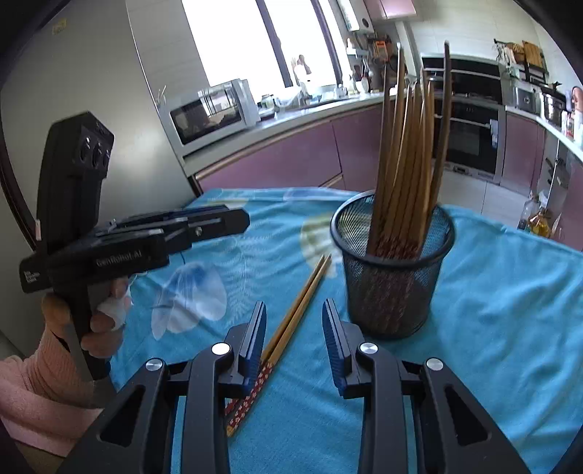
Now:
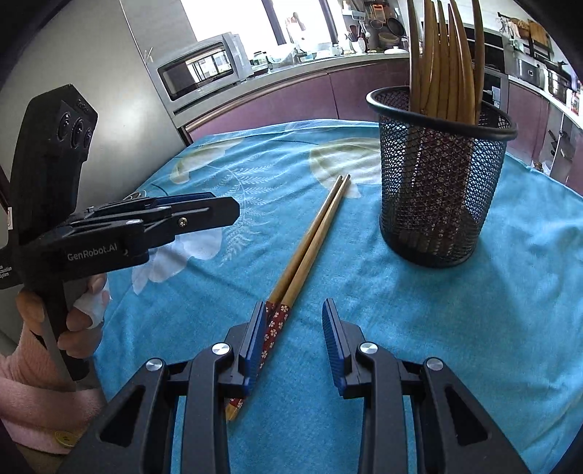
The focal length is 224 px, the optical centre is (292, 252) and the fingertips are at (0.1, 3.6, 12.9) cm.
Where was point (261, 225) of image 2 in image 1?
[257, 296]
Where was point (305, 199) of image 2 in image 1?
[293, 276]
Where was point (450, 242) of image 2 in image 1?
[396, 324]
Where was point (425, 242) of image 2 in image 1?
[375, 324]
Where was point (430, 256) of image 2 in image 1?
[380, 333]
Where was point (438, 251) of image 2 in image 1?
[385, 330]
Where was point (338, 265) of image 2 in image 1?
[312, 335]
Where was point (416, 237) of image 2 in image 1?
[368, 320]
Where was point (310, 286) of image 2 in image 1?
[290, 349]
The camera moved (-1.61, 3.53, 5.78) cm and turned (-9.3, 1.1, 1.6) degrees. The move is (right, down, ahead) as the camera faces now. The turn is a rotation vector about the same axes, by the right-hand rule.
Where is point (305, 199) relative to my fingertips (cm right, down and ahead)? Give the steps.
Match in image 1: (293, 276)
Lens distortion: small
With the camera's turn undone = (293, 276) rotated by (9.3, -1.1, -1.6) degrees = (289, 240)
Parallax in y = 240 − 199 = 41 px
Pixels from centre = 240 − 252 = -12 px
Depth = (focal length × move down − pixels from centre × move ahead) / parallax = (224 × 3.53 − (-12) × 5.78) / 41 = (790.72 − (-69.36)) / 41 = 860.08 / 41 = 21.0 cm
Right of the camera = (x − centre x) × depth / focal length = (305 − 292) × 21.0 / 224 = 1.2 cm
Down from the camera = (y − centre y) × depth / focal length = (199 − 252) × 21.0 / 224 = -5.0 cm
From the fingertips = (right, down, depth) − fingertips = (1.2, -5.0, 21.0) − (0.1, 3.6, 12.9) = (1.1, -8.6, 8.1) cm
Between the fingers? no
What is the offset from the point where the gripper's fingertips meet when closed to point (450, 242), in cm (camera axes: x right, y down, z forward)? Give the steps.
Match in image 1: (396, 324)
Lens distortion: too large to triangulate
Depth by eye ≈ 11.2 cm
Right of the camera ≈ 9.6 cm
Down from the camera ≈ -0.6 cm
From the fingertips = (right, down, depth) − fingertips = (9.6, -0.6, 11.2) − (0.1, 3.6, 12.9) = (9.5, -4.2, -1.7) cm
Between the fingers? no
